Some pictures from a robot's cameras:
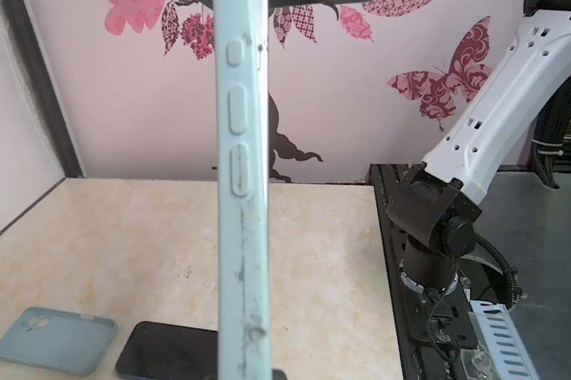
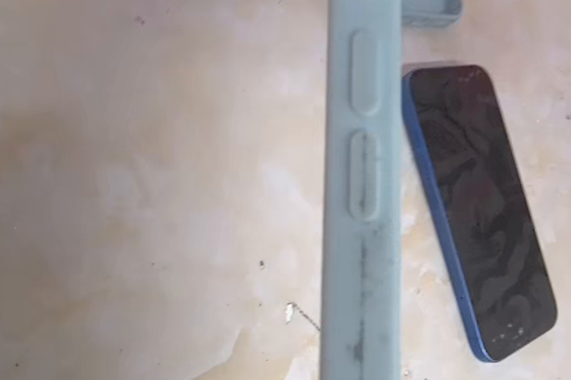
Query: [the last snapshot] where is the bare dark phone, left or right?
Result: Right.
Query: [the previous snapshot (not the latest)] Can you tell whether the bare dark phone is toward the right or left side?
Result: Left.
